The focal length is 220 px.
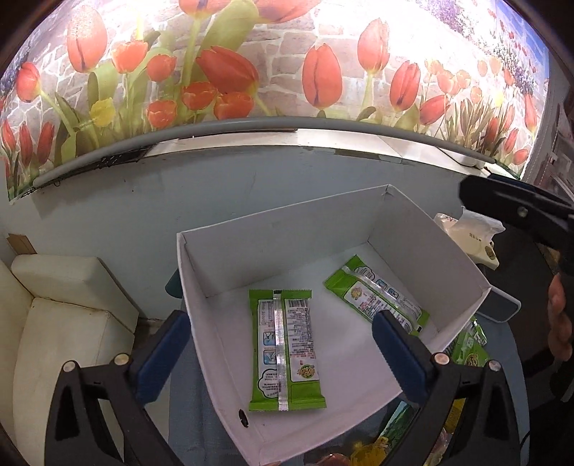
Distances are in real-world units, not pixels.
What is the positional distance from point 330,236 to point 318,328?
0.405ft

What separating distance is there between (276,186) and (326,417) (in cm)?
36.1

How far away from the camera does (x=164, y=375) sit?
0.073 m

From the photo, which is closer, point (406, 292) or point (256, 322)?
point (256, 322)

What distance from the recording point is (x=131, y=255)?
0.478m

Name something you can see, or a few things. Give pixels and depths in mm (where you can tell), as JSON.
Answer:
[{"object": "white cardboard box", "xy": [323, 229], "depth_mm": 279}, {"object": "cream sofa", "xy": [53, 315]}]

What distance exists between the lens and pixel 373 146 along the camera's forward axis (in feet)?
1.227

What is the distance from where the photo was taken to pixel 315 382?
200mm

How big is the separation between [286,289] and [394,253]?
176 millimetres

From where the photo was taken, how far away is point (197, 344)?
0.126 m

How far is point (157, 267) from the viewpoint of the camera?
0.518 metres

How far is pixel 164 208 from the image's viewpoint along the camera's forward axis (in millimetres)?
393

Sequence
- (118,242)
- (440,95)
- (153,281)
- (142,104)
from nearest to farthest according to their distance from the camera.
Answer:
(142,104) → (440,95) → (118,242) → (153,281)

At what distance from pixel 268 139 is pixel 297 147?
0.180 feet

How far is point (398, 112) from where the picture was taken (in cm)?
28.2

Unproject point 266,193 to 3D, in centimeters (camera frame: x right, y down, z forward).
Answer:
(-3.3, -10.0, 39.2)

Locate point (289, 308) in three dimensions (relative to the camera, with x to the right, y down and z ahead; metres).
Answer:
(0.007, 0.072, 0.259)

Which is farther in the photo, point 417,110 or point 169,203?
point 169,203
